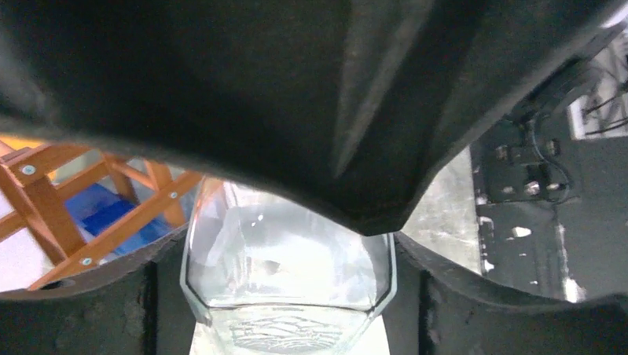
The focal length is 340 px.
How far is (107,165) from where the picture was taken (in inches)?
16.27

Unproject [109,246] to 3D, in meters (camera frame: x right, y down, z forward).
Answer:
(-0.198, 0.067, 0.320)

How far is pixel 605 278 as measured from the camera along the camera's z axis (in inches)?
10.62

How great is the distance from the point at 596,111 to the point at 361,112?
0.339 metres

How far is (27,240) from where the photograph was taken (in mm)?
574

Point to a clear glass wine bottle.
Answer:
[288,259]

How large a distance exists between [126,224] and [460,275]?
1.100ft

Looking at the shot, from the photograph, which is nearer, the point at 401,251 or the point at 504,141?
the point at 401,251

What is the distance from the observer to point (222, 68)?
0.042 meters

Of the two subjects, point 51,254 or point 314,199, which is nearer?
point 314,199

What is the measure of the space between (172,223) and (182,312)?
0.993 ft

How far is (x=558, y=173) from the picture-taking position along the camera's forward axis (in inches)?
11.61

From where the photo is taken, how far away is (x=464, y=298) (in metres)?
0.065

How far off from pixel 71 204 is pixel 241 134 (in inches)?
18.42

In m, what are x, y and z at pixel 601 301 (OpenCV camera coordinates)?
(0.033, 0.014, 0.039)

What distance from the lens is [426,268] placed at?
0.088 m

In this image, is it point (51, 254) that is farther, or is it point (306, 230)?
point (51, 254)

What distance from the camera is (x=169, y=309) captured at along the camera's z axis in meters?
0.099
